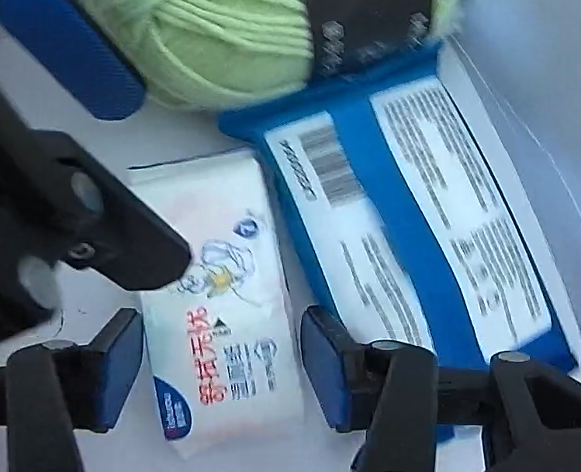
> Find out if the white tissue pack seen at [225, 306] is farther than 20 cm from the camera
no
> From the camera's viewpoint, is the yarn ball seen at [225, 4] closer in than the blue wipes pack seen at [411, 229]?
yes
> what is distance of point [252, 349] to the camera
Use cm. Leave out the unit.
15.7
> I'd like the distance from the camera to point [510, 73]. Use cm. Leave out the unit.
17.1
